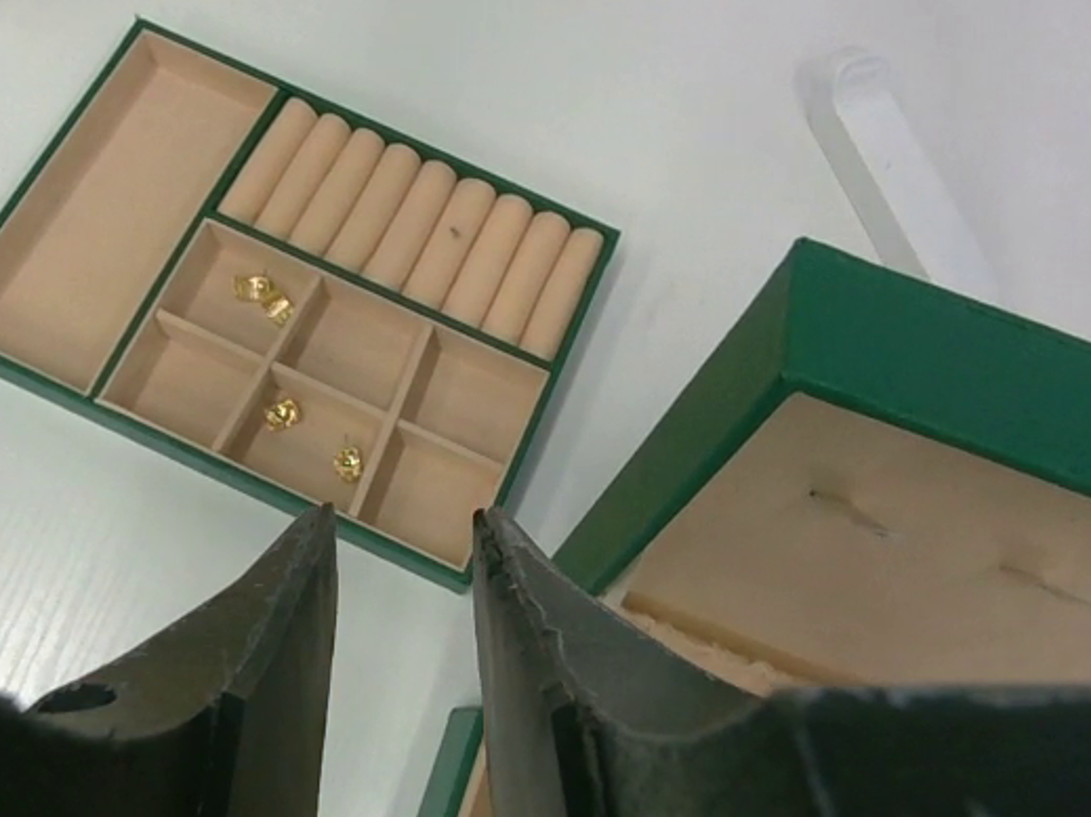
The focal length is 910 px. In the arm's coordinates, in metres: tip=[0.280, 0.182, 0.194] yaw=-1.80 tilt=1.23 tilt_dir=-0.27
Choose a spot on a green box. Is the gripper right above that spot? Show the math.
Green box: pixel (997, 366)
Where the gripper would land: (358, 644)
Offset right in the picture ≈ 0.085 m
Offset up in the picture ≈ 0.018 m
Picture right, in the arm's axes = (cos(yaw), sin(yaw)) = (cos(-1.80), sin(-1.80)) = (-0.227, -0.974)
Picture up, in the arm's axes = (-sin(yaw), cos(yaw)) = (0.974, -0.227)
Move = offset right * picture right + offset up * picture up = 0.085 * (-0.227, -0.974) + 0.018 * (0.974, -0.227) = (-0.002, -0.087) m
Target = tip + move = (0.280, 0.182) + (-0.002, -0.087) = (0.278, 0.095) m
Length of the move = sqrt((-0.002)^2 + (-0.087)^2) = 0.087 m
Lined up (within 0.02 m)? 0.087 >= 0.02, so no
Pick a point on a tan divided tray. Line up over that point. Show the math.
Tan divided tray: pixel (83, 219)
Where the gripper would land: (358, 644)
Offset right in the picture ≈ -0.113 m
Offset up in the picture ≈ 0.165 m
Picture right, in the arm's axes = (cos(yaw), sin(yaw)) = (cos(-1.80), sin(-1.80)) = (-0.227, -0.974)
Picture up, in the arm's axes = (-sin(yaw), cos(yaw)) = (0.974, -0.227)
Move = offset right * picture right + offset up * picture up = -0.113 * (-0.227, -0.974) + 0.165 * (0.974, -0.227) = (0.186, 0.073) m
Target = tip + move = (0.280, 0.182) + (0.186, 0.073) = (0.466, 0.255) m
Length of the move = sqrt(0.186^2 + 0.073^2) = 0.200 m
Already lined up (within 0.02 m)? 0.200 >= 0.02, so no
